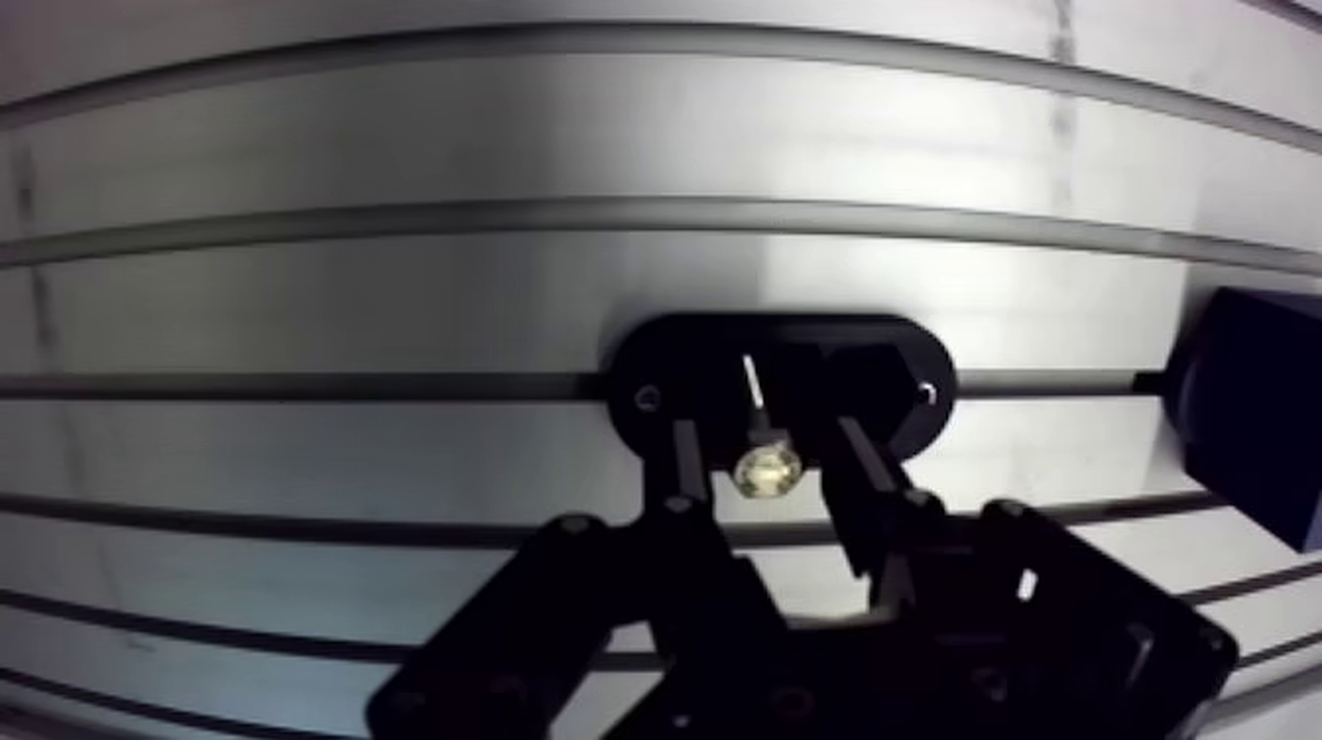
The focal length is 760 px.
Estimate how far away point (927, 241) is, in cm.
21.0
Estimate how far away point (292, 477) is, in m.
0.226
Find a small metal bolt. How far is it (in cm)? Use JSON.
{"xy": [768, 469], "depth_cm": 17.4}
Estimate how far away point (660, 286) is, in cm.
21.2
